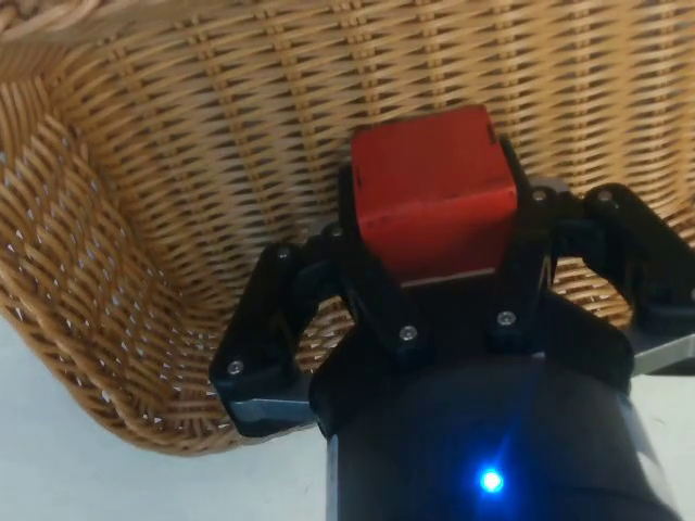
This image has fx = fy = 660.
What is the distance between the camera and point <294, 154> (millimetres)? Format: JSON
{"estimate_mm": 246}
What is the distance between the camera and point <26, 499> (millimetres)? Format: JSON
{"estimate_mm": 409}
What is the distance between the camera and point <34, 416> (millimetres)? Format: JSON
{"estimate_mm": 355}
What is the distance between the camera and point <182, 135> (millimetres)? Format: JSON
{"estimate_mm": 237}
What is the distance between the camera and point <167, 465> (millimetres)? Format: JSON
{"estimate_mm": 400}
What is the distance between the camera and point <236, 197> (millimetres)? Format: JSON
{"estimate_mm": 256}
